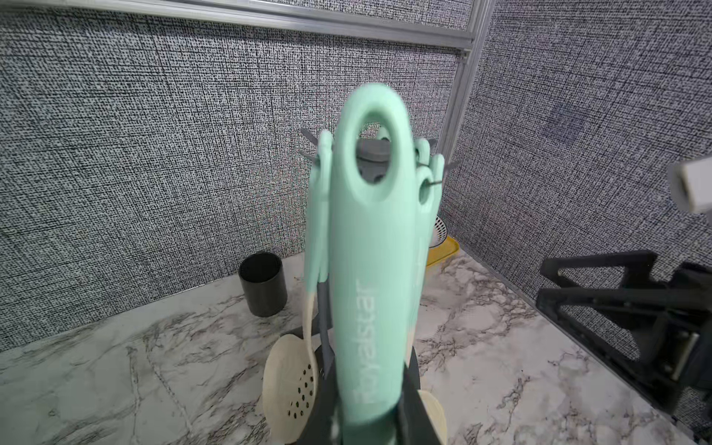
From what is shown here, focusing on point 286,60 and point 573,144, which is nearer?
point 286,60

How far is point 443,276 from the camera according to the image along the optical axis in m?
0.62

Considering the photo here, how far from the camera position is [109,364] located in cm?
40.5

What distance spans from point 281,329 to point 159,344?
20.7cm

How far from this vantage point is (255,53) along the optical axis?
1.404 ft

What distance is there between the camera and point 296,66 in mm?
463

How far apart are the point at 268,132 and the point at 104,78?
0.760 feet

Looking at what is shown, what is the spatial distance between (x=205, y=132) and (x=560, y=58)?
686 millimetres

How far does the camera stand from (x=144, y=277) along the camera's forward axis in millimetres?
510

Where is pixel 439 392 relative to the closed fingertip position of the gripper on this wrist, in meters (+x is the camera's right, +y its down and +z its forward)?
(0.128, 0.214, 0.329)

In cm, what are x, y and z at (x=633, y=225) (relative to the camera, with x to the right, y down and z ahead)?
(49.3, -0.3, 45.4)

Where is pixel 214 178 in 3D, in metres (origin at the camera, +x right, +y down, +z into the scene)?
(-0.296, -0.089, 0.491)

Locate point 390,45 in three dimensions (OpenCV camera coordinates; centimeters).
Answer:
(5.6, -36.3, 53.0)

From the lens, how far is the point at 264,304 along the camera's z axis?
1.574 feet

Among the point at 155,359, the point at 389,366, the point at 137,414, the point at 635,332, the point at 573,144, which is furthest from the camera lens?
the point at 573,144

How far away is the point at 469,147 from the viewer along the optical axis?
2.276 feet

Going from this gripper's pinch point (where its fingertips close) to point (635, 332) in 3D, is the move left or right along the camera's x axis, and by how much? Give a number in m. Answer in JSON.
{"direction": "right", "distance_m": 0.160}

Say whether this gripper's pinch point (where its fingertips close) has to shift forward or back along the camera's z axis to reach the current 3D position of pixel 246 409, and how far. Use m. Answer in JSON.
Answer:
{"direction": "forward", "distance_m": 0.286}

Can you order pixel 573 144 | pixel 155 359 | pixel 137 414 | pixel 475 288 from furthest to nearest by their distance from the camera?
pixel 475 288, pixel 573 144, pixel 155 359, pixel 137 414

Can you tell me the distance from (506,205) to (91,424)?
0.87 metres

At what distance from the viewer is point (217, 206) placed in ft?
1.71

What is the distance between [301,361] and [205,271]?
408 mm

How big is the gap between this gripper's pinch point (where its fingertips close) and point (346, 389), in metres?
0.03

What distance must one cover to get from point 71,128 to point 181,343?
1.170ft

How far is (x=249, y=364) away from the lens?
0.43 metres

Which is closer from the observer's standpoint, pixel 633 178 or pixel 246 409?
pixel 246 409
